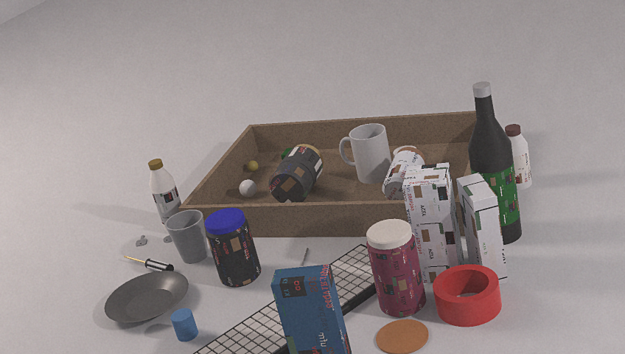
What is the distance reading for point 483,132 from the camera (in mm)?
1461

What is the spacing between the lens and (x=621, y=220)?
1.531 meters

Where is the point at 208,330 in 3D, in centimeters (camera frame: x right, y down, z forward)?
(-18.3, 27.2, 150.1)

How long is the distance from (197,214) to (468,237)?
1.859 ft

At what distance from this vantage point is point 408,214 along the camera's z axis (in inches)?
56.22

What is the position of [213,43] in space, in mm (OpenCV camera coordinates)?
(-358, -481, 3067)

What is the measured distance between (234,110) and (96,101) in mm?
596

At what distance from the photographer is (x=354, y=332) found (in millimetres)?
1408

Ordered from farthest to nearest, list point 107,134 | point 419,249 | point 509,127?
point 107,134, point 509,127, point 419,249

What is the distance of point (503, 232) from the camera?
1.530 m

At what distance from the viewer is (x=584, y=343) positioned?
1.268 metres

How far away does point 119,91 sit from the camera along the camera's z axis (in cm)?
280.8

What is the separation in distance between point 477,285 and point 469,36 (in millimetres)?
1303

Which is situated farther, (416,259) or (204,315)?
(204,315)

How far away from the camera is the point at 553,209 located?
1613 millimetres

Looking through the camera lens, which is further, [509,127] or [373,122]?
[373,122]

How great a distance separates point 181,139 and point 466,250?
1.026m

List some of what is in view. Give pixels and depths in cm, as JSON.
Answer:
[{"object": "bottle", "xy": [163, 191], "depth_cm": 181.9}]
